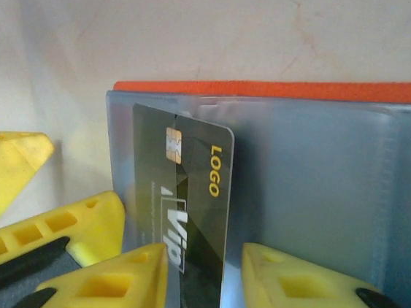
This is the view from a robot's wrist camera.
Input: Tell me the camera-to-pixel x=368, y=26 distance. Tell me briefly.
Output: Roughly 64 millimetres.
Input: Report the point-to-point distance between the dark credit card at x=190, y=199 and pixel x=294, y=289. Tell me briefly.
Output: I get 43 millimetres.
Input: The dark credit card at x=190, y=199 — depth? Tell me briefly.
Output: Around 100 millimetres.
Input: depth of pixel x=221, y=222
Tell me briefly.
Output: 91 millimetres.
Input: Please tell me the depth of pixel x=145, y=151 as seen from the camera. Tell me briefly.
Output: It's about 117 millimetres away.
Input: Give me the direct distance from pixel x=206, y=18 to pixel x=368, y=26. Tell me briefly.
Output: About 50 millimetres.
